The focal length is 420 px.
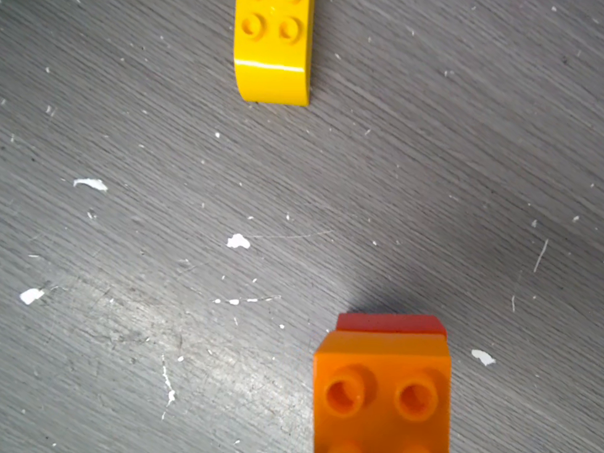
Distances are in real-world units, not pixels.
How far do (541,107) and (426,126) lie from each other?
0.188ft

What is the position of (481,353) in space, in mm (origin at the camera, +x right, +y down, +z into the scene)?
(91, 60, 194)

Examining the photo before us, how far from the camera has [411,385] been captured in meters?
0.091

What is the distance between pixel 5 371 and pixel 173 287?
93 millimetres

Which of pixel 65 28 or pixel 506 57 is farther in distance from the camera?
pixel 65 28

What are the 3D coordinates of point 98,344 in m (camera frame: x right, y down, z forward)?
(-0.098, 0.056, 0.227)

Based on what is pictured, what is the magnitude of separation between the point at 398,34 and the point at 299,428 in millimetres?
188

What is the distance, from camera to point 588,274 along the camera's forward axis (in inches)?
7.26

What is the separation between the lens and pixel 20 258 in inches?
9.15

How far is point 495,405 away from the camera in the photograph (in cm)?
19.3

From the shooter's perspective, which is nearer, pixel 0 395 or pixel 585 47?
pixel 585 47

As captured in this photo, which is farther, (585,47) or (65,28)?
(65,28)

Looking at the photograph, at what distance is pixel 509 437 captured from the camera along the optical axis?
192 millimetres

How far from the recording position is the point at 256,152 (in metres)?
0.212

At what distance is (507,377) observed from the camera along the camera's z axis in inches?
7.55

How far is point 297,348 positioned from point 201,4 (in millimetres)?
161

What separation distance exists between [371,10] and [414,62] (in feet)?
0.100

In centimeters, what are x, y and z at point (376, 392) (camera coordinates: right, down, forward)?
(1.7, 3.6, 9.2)

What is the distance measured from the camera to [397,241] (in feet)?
0.658

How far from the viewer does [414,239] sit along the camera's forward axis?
0.199m

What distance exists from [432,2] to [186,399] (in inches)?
8.61
